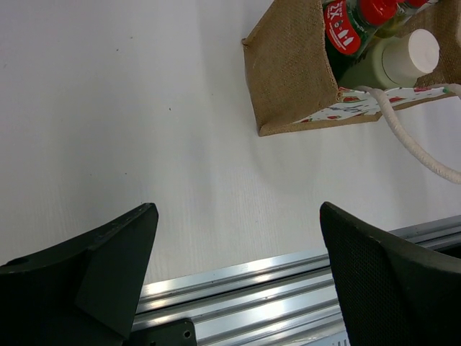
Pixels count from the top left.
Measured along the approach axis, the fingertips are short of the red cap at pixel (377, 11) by 16.2 cm.
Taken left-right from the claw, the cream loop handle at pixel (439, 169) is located 17.9 cm to the right.
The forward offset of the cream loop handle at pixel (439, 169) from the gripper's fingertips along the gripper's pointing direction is 8.1 cm.
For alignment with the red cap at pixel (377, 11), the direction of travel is right.
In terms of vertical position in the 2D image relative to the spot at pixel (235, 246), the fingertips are further up.
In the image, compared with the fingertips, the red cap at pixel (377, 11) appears higher.
